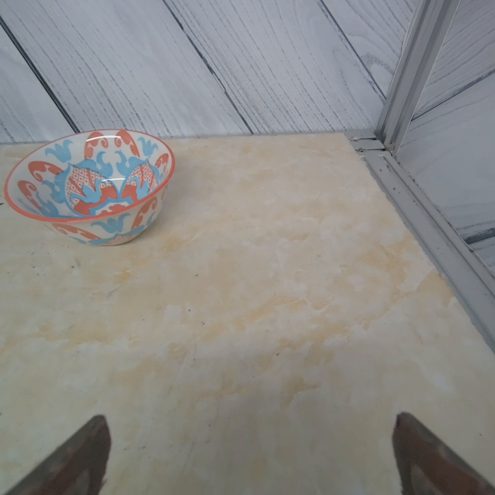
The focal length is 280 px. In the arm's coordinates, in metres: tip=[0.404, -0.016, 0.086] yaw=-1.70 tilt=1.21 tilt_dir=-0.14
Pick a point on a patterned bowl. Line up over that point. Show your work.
Patterned bowl: pixel (92, 192)
Where the gripper would land: (248, 463)
Offset right in the picture ≈ -0.146 m
Offset up in the picture ≈ 0.186 m
Picture right, in the arm's axes = (cos(yaw), sin(yaw)) = (cos(-1.70), sin(-1.70)) = (-0.129, -0.992)
Picture up, in the arm's axes = (-sin(yaw), cos(yaw)) = (0.992, -0.129)
Move = offset right × picture right + offset up × picture up = -0.146 × (-0.129, -0.992) + 0.186 × (0.992, -0.129) = (0.203, 0.121) m
Goal = tip + move = (0.404, -0.016) + (0.203, 0.121) = (0.607, 0.105) m
Length of the move = √(0.203² + 0.121²) = 0.236 m
Lined up before the move (within 0.02 m)? 0.236 ≥ 0.02, so no
